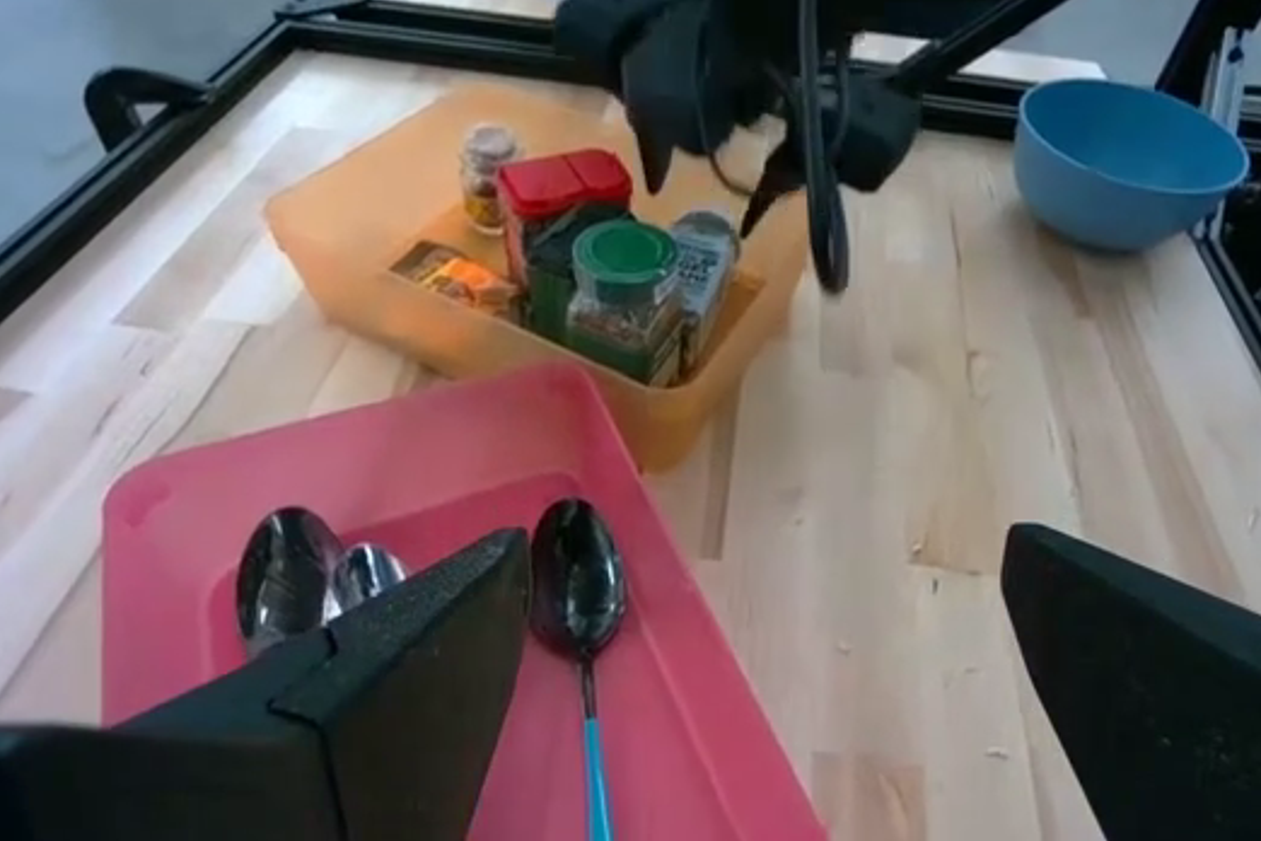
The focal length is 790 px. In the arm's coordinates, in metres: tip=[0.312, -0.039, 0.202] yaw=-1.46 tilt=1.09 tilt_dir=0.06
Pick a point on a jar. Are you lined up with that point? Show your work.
Jar: at (624, 308)
Going straight down, the gripper lands: below the picture
Offset right in the picture ~ -0.032 m
Offset up in the picture ~ 0.202 m
Picture right, in the arm's axes = (cos(yaw), sin(yaw)) = (cos(-1.46), sin(-1.46)) = (0.111, -0.994)
Picture up, in the arm's axes = (-sin(yaw), cos(yaw)) = (0.994, 0.111)
Move = offset right * picture right + offset up * picture up = -0.032 * (0.111, -0.994) + 0.202 * (0.994, 0.111) = (0.197, 0.054) m
Target = tip + move = (0.312, -0.039) + (0.197, 0.054) = (0.509, 0.015) m
Distance to move = sqrt(0.197**2 + 0.054**2) = 0.204 m
Lined up (within 0.02 m)? 0.204 >= 0.02, so no
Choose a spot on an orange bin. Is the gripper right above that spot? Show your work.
Orange bin: at (378, 204)
Going straight down, the gripper lands: below the picture
Offset right in the picture ~ -0.184 m
Offset up in the picture ~ 0.342 m
Picture right, in the arm's axes = (cos(yaw), sin(yaw)) = (cos(-1.46), sin(-1.46)) = (0.111, -0.994)
Picture up, in the arm's axes = (-sin(yaw), cos(yaw)) = (0.994, 0.111)
Move = offset right * picture right + offset up * picture up = -0.184 * (0.111, -0.994) + 0.342 * (0.994, 0.111) = (0.320, 0.221) m
Target = tip + move = (0.312, -0.039) + (0.320, 0.221) = (0.632, 0.182) m
Distance to move = sqrt(0.320**2 + 0.221**2) = 0.389 m
Lined up (within 0.02 m)? 0.389 >= 0.02, so no
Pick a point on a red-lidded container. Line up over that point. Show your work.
Red-lidded container: at (564, 192)
Going straight down, the gripper lands: below the picture
Offset right in the picture ~ -0.069 m
Offset up in the picture ~ 0.296 m
Picture right, in the arm's axes = (cos(yaw), sin(yaw)) = (cos(-1.46), sin(-1.46)) = (0.111, -0.994)
Picture up, in the arm's axes = (-sin(yaw), cos(yaw)) = (0.994, 0.111)
Move = offset right * picture right + offset up * picture up = -0.069 * (0.111, -0.994) + 0.296 * (0.994, 0.111) = (0.287, 0.101) m
Target = tip + move = (0.312, -0.039) + (0.287, 0.101) = (0.599, 0.062) m
Distance to move = sqrt(0.287**2 + 0.101**2) = 0.304 m
Lined up before moving (within 0.02 m)? 0.304 >= 0.02, so no
